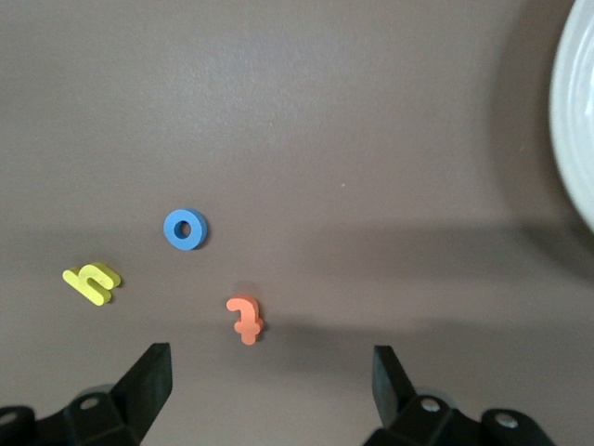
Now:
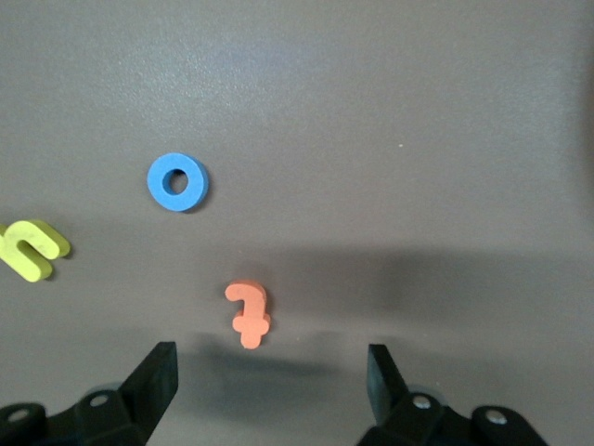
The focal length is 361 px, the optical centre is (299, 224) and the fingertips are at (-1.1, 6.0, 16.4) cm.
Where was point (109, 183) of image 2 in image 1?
[140, 233]
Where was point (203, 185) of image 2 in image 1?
[202, 230]
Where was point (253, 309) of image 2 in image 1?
[247, 316]
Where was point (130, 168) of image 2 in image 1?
[152, 221]
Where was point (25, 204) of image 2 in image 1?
[88, 252]
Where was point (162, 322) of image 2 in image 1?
[188, 328]
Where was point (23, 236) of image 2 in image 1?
[90, 275]
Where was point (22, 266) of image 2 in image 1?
[91, 295]
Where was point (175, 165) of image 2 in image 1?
[181, 218]
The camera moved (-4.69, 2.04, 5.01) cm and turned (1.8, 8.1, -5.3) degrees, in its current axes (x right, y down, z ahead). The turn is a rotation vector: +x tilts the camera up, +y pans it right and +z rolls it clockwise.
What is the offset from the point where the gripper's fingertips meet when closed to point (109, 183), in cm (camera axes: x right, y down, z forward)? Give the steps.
In image 1: (140, 233)
Lens distortion: small
With the camera's turn undone = (140, 233) rotated by (-1.8, -8.1, 5.3) degrees = (74, 227)
Disparity in y = 227 - 183 = 44 px
Pixels from centre = 227 - 224 = 3 px
Depth = (focal length * move down - pixels from centre * move ahead) / disparity = (361 * 2.04 - 3 * 5.01) / 44 = (736.44 - 15.03) / 44 = 721.41 / 44 = 16.4 cm
Right of the camera = (x - centre x) * depth / focal length = (109 - 299) * 16.4 / 361 = -8.6 cm
Down from the camera = (y - centre y) * depth / focal length = (183 - 224) * 16.4 / 361 = -1.9 cm
From the fingertips = (right, down, depth) - fingertips = (-8.6, -1.9, 16.4) - (-1.1, 6.0, 16.4) = (-7.5, -7.9, 0.0) cm
Would the fingertips close on that exact spot? no
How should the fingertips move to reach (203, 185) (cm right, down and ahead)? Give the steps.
In image 1: (202, 230)
Lens distortion: small
With the camera's turn undone = (202, 230) rotated by (-1.8, -8.1, 5.3) degrees = (144, 230)
Disparity in x = 144 - 203 = -59 px
Pixels from centre = 144 - 299 = -155 px
Depth = (focal length * move right - pixels from centre * move ahead) / disparity = (361 * (-4.69) - (-155) * 5.01) / (-59) = (-1693.09 - (-776.55)) / (-59) = -916.54 / (-59) = 15.5 cm
Right of the camera = (x - centre x) * depth / focal length = (203 - 299) * 15.5 / 361 = -4.1 cm
Down from the camera = (y - centre y) * depth / focal length = (185 - 224) * 15.5 / 361 = -1.7 cm
From the fingertips = (right, down, depth) - fingertips = (-4.1, -1.7, 15.5) - (-1.1, 6.0, 16.4) = (-3.0, -7.7, -0.9) cm
Would the fingertips close on that exact spot? no
